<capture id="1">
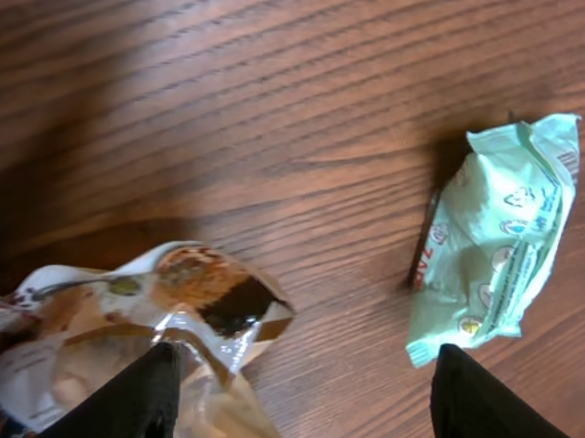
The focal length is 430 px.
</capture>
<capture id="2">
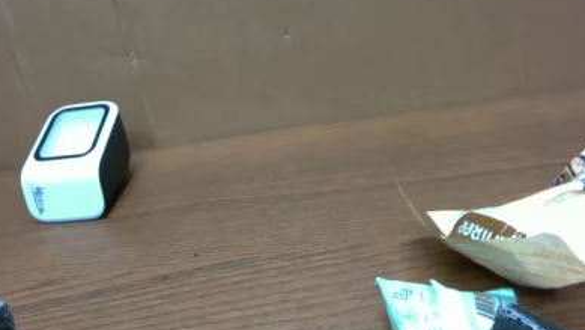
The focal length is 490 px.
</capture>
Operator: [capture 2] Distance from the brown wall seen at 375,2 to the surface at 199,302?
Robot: about 0.394 metres
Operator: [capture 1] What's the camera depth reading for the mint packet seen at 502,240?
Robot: about 0.186 metres
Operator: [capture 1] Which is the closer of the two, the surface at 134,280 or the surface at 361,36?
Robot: the surface at 134,280
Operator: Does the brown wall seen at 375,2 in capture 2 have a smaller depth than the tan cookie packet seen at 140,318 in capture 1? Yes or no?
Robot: no
